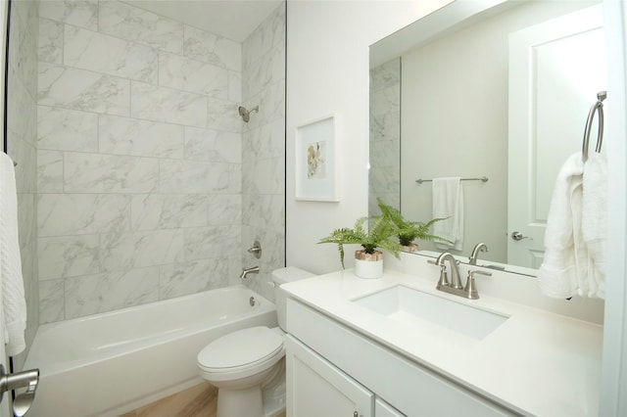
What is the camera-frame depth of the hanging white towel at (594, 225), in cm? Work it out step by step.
Opposite edges: (594, 152), (593, 297)
Actual size across the view ≈ 30.3 cm
Size in pixels = √((594 - 593)² + (297 - 152)²) = 145 px
Focal length ≈ 270 px
Depth = focal length × actual size / size in pixels = 270 × 30.3 / 145 = 56.4 cm
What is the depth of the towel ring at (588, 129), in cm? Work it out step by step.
Opposite edges: (597, 93), (587, 158)
Actual size across the view ≈ 17.2 cm
Size in pixels = √((597 - 587)² + (158 - 93)²) = 66 px
Depth = focal length × actual size / size in pixels = 270 × 17.2 / 66 = 70.4 cm
